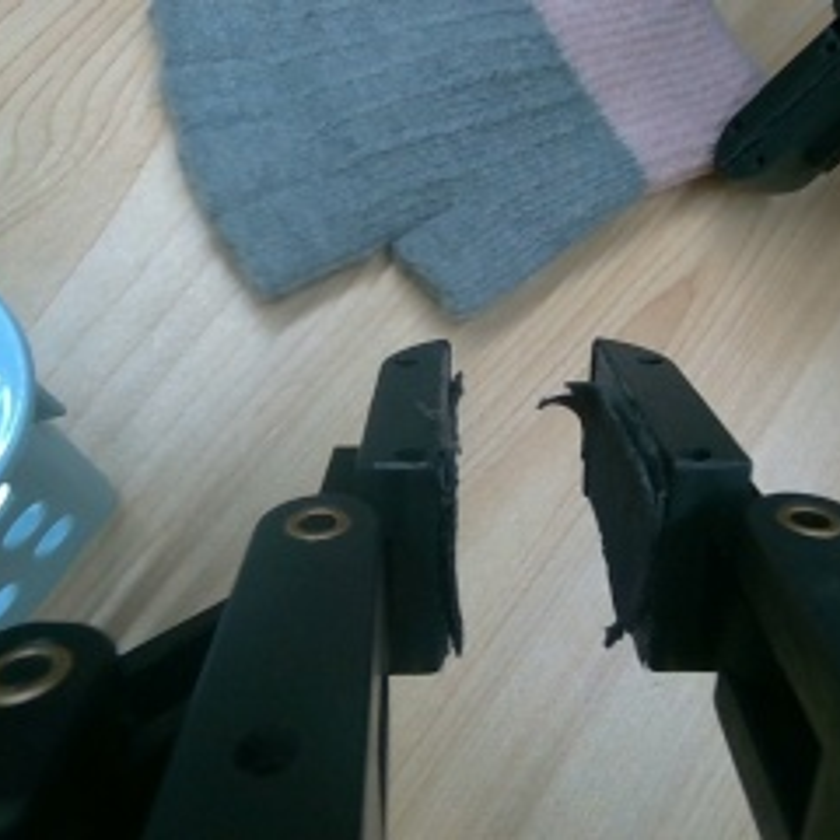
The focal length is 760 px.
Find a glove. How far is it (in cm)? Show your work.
Pixel: (442, 131)
Edges: (183, 159), (708, 159)
Apparent size = 708 - 183 = 525 px
Physical size ≈ 13.8 cm
Depth = focal length * physical size / apparent size = 760 * 13.8 / 525 = 20.0 cm
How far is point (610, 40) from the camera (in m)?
0.215
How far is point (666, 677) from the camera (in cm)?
17.4
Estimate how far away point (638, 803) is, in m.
0.164
